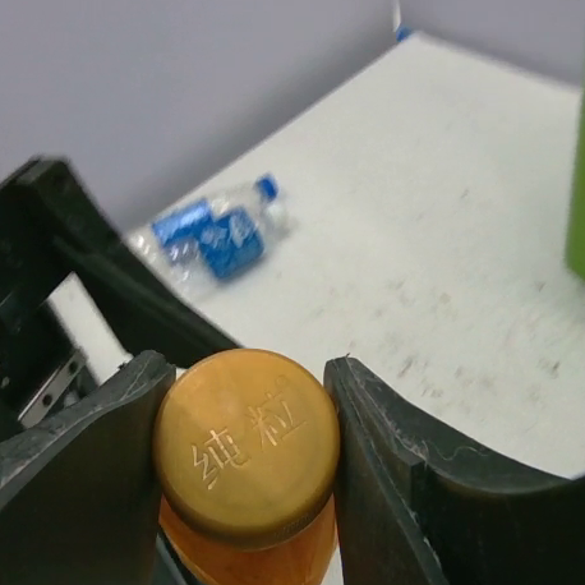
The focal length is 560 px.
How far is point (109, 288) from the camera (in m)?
0.23
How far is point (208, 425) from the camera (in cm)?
11.1
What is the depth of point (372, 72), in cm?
86.0
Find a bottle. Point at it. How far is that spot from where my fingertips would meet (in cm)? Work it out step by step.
Where the fingertips would meet: at (247, 364), depth: about 14.9 cm
Bottle: at (245, 431), depth: about 11.0 cm
Forward = object depth - fingertip depth = 11.0 - 14.9 = -3.9 cm
Right of the fingertips: about 0.0 cm
Down from the fingertips: about 0.8 cm
Total distance = sqrt(forward^2 + right^2 + down^2) = sqrt((-3.9)^2 + 0.0^2 + 0.8^2) = 4.0 cm
